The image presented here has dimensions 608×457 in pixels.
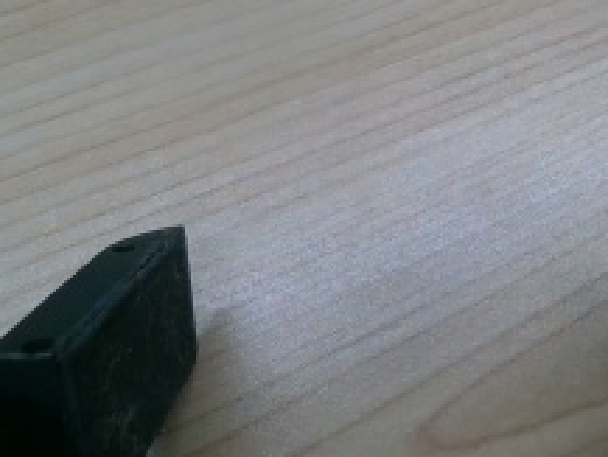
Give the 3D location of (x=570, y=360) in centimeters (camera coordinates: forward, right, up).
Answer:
(10.0, 4.6, -2.3)

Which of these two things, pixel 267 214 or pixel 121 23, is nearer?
pixel 267 214

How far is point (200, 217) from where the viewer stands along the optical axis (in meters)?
0.12

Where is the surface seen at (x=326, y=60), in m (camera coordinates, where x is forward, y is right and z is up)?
(0.135, 0.005, 0.037)

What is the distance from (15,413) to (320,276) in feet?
0.19

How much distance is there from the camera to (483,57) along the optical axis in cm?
13.2

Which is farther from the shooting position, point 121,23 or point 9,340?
point 121,23

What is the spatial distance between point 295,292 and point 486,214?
0.04 m

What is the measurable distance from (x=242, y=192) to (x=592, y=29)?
0.288 ft

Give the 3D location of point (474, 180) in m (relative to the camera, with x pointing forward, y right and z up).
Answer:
(0.117, 0.034, 0.009)

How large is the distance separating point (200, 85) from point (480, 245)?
69mm

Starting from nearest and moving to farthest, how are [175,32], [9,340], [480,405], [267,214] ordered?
[9,340] → [480,405] → [267,214] → [175,32]

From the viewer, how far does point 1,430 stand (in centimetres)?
6.6

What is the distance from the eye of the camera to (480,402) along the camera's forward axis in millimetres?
98

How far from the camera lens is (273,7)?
144 millimetres

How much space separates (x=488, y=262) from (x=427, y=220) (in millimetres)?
14

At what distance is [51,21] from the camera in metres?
0.15

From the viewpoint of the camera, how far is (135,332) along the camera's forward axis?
7.7 centimetres

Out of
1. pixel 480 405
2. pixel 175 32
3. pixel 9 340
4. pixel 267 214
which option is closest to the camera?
pixel 9 340

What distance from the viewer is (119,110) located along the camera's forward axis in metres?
0.13

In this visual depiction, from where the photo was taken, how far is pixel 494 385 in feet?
0.33

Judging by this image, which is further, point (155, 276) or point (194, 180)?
point (194, 180)

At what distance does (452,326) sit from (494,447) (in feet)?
0.07
